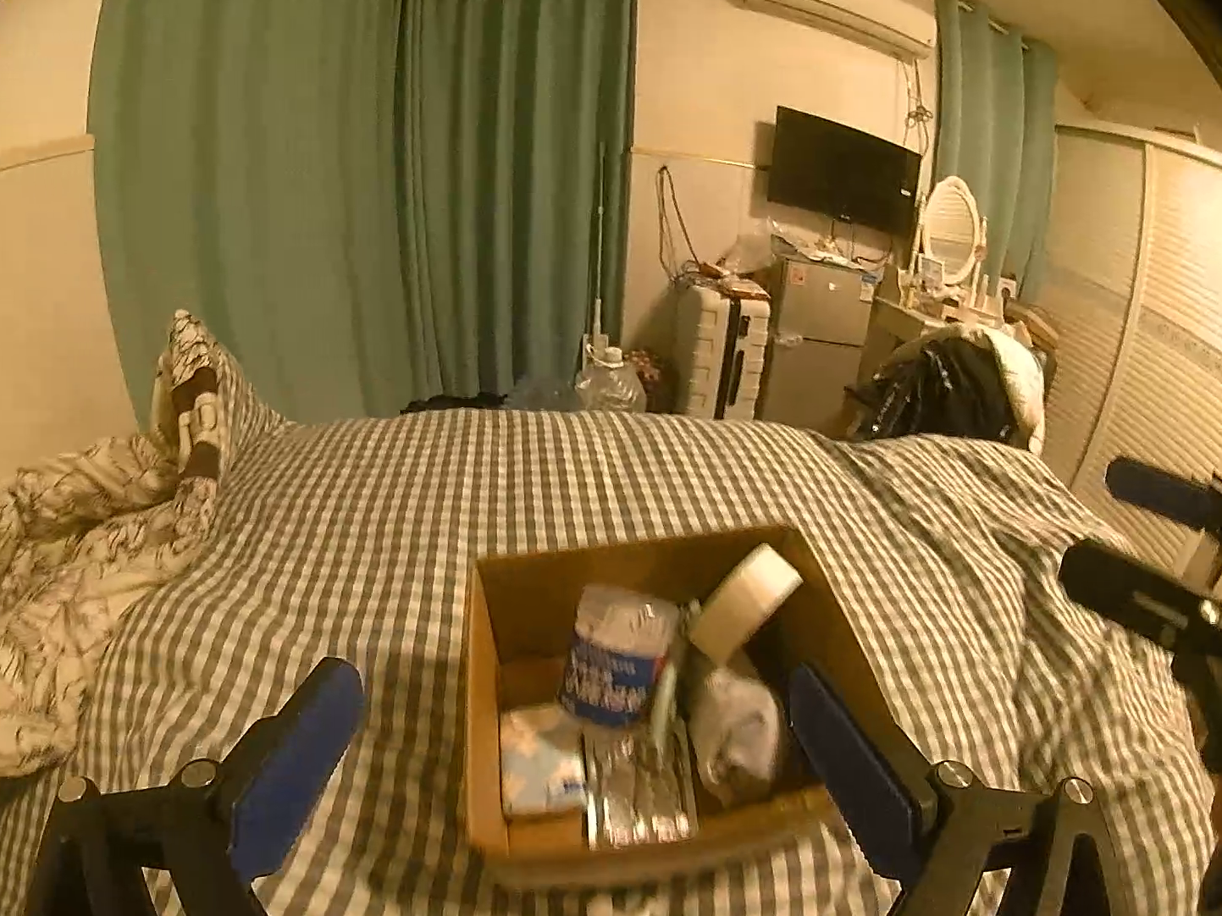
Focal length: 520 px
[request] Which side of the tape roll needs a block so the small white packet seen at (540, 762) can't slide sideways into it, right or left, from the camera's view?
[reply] left
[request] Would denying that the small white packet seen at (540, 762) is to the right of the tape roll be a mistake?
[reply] no
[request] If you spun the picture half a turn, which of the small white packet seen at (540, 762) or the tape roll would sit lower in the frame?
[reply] the tape roll
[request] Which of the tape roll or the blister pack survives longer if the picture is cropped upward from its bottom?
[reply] the tape roll
